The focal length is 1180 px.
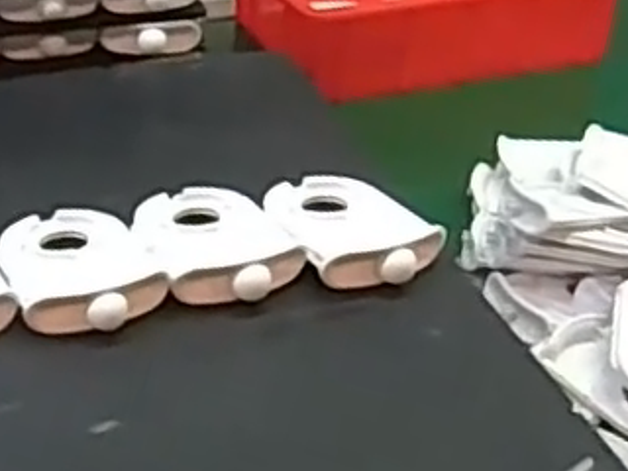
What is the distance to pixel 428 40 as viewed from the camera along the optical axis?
0.939 metres

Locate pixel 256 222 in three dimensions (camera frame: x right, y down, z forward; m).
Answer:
(-0.026, -0.006, 0.519)

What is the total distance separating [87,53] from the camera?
691mm

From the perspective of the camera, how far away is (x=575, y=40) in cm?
99.9

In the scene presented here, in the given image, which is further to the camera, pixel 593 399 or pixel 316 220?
pixel 593 399

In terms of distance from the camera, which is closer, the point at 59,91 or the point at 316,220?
the point at 316,220

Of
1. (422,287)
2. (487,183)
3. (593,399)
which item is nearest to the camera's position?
(422,287)

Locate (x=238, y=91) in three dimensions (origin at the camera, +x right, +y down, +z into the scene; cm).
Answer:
(-4.3, -8.2, 66.6)

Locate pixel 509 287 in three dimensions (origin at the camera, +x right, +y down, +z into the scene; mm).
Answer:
(116, 31, 725)

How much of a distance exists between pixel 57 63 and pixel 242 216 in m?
0.222

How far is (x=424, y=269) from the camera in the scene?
50.9 centimetres

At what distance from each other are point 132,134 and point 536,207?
24.0 cm

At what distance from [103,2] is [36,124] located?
0.096m

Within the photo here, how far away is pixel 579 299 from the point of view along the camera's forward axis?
719mm

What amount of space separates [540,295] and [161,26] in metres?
0.278

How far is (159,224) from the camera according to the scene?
20.20 inches

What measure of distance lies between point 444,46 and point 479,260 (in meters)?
0.268

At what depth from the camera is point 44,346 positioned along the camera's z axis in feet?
1.489

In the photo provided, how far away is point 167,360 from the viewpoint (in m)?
0.455

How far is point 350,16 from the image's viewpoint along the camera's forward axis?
89.7 centimetres

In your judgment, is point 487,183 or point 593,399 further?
point 487,183

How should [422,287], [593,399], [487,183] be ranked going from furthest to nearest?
1. [487,183]
2. [593,399]
3. [422,287]

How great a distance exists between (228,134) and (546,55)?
454 millimetres
